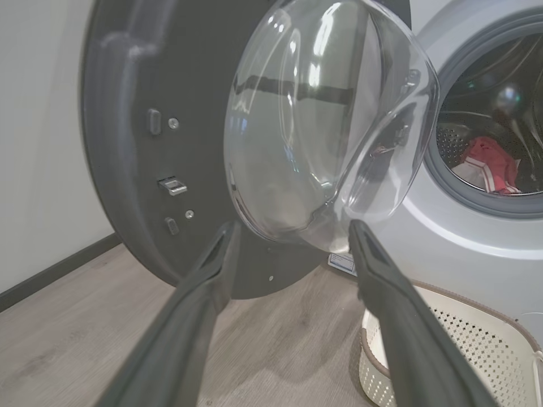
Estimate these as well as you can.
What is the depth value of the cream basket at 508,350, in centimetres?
The cream basket at 508,350 sits about 47.6 cm away.
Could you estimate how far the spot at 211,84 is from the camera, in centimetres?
The camera is 21.5 cm from the spot at 211,84.
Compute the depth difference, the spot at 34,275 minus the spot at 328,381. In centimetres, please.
The spot at 34,275 is 32.6 cm farther back.
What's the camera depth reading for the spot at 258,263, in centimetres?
The camera is 34.6 cm from the spot at 258,263.
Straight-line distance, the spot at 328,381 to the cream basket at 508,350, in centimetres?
Around 35.3 cm.
